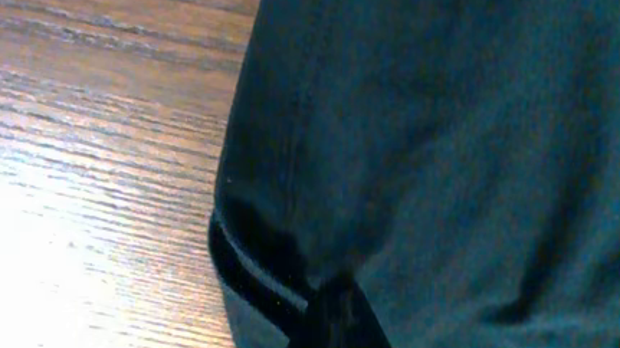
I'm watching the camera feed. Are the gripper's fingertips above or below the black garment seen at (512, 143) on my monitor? In the frame, the gripper's fingertips are below the black garment seen at (512, 143).
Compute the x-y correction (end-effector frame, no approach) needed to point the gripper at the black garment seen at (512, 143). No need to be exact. Adjust 0.04 meters right and 0.03 meters up.
